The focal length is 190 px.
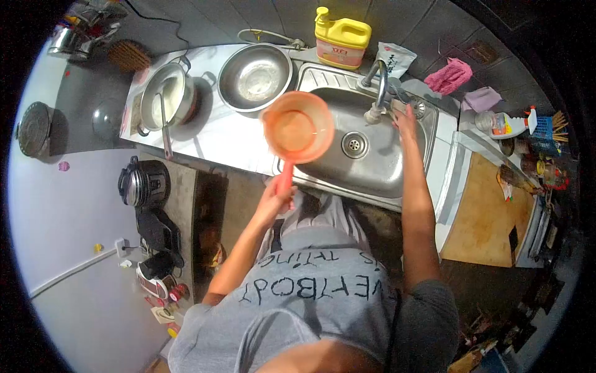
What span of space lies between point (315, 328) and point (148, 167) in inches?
43.04

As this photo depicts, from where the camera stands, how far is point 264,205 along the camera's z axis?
40.5 cm

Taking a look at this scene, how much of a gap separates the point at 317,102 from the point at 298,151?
140 millimetres

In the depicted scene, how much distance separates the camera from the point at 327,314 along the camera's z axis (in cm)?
18.2

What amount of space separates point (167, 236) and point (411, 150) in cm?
135.1

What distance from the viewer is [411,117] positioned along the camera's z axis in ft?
1.347

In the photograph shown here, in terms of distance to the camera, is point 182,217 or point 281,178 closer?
point 281,178

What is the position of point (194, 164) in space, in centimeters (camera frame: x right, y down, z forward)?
(-87.6, -18.7, 140.6)

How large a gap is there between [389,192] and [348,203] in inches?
28.04

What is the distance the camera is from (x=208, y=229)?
138.2 cm

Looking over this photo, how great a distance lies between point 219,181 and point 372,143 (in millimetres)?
1147

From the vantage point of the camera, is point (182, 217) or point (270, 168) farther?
point (182, 217)

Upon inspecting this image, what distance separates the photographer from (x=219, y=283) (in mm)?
355

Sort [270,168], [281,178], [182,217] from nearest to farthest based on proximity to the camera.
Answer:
[281,178]
[270,168]
[182,217]

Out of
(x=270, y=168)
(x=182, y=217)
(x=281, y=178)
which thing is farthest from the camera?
(x=182, y=217)

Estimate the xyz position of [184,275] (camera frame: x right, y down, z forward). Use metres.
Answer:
(-0.841, 0.643, 1.089)

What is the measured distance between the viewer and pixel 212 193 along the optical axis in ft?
4.493

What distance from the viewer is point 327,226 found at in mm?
473

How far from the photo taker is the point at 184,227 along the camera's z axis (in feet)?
3.324

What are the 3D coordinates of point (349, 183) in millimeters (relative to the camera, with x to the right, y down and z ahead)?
(193, -12, 744)

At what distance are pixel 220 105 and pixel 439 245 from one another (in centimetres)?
101.6

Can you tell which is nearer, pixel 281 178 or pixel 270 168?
pixel 281 178

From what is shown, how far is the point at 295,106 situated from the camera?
49.5cm
